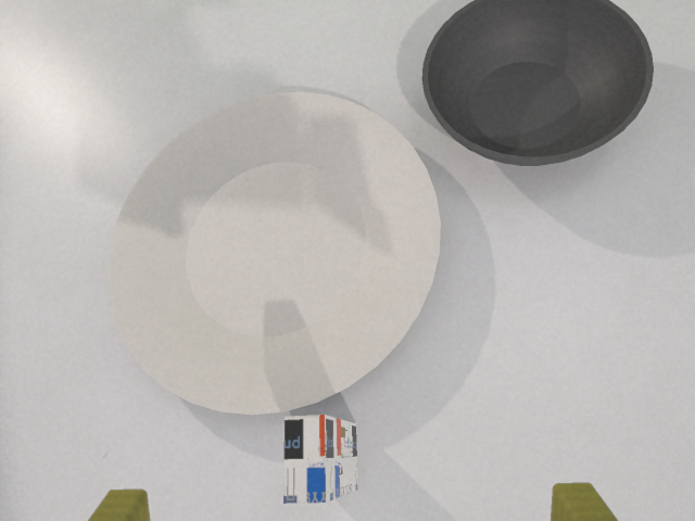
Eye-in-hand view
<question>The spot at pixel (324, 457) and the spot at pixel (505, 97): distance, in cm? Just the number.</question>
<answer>22</answer>
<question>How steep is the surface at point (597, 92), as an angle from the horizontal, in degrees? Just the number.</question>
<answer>41</answer>
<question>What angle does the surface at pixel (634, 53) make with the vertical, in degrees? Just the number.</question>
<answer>21</answer>
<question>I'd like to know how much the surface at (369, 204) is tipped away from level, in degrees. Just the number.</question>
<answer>23</answer>
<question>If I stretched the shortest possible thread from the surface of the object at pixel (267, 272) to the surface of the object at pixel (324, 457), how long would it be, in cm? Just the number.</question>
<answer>1</answer>
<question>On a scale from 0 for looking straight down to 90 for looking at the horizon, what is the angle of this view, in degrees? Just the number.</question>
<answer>23</answer>
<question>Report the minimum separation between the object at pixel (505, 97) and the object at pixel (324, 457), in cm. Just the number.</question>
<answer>14</answer>
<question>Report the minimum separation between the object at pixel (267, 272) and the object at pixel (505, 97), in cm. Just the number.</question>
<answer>2</answer>
